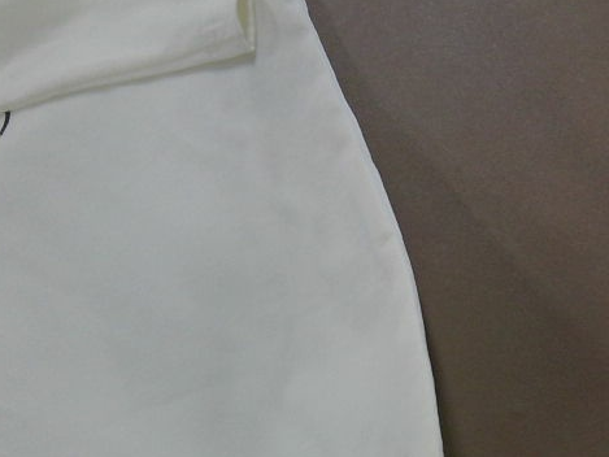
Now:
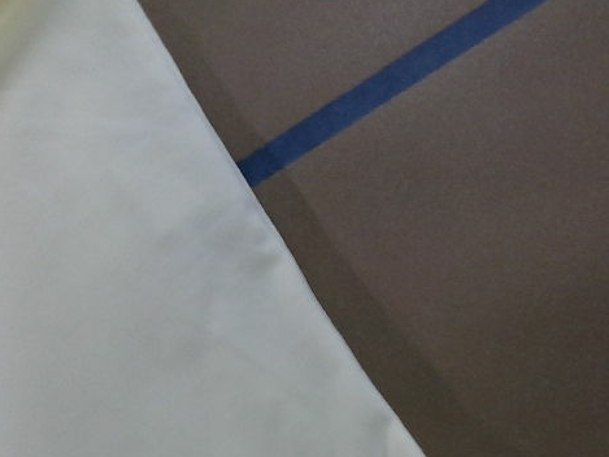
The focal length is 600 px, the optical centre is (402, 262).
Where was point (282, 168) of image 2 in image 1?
out of view
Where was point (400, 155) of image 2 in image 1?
out of view
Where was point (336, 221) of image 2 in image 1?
out of view
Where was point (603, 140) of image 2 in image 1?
out of view
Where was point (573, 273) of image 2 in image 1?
out of view
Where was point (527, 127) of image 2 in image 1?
out of view
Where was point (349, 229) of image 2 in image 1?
out of view
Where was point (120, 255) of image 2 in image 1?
out of view
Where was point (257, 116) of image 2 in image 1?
out of view
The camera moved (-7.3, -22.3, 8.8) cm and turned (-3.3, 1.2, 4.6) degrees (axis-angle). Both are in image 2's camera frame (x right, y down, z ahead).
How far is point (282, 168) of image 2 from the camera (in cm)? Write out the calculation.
Match in image 1: out of view, so can't triangulate
Depth by eye ≈ 19.1 cm
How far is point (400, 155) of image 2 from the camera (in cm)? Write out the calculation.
Match in image 1: out of view, so can't triangulate
Depth by eye ≈ 18.4 cm
